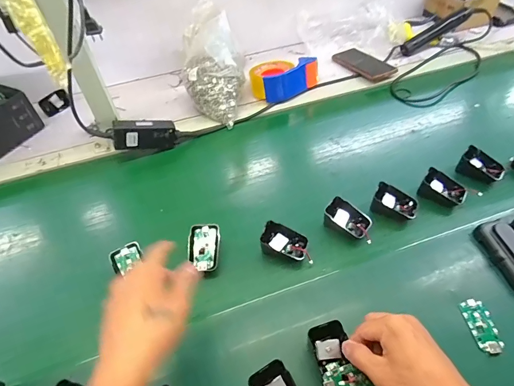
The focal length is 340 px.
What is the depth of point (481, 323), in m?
0.420
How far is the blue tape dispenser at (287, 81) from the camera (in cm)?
78.6
